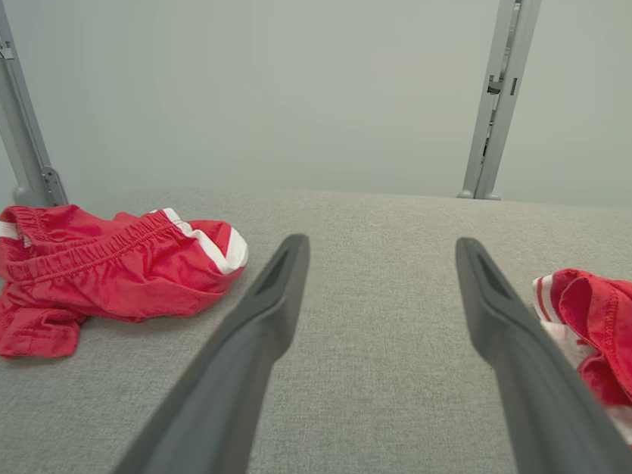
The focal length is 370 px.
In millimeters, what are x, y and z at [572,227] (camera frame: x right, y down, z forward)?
(317, -12, 415)

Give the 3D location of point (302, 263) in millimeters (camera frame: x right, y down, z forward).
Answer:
(-3, 7, 97)

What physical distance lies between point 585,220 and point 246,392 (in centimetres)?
51.8

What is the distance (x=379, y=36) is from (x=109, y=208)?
56.7 centimetres

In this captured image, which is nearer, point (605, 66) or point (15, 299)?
point (15, 299)

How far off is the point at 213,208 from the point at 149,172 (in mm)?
546

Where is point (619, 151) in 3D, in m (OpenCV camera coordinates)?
(0.684, -0.195, 0.732)

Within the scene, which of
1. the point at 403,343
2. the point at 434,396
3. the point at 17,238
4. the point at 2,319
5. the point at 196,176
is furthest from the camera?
the point at 196,176

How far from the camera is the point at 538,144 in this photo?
0.761m

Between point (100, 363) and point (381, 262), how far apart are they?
23.1 centimetres

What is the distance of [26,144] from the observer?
2.918 feet

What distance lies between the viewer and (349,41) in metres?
0.722

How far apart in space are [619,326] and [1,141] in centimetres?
100.0

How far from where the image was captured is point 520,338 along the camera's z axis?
71 millimetres

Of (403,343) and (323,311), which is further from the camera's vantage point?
(323,311)

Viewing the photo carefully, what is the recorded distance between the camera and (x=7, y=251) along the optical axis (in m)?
0.314

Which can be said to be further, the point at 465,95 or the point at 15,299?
the point at 465,95

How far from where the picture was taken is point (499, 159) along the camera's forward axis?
31.22 inches

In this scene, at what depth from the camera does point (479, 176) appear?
822 millimetres

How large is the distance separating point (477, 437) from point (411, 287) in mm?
133

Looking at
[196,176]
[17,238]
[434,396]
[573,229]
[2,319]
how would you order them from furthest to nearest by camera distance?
1. [196,176]
2. [573,229]
3. [17,238]
4. [2,319]
5. [434,396]

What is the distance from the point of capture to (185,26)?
0.752m

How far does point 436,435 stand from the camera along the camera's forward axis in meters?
0.213
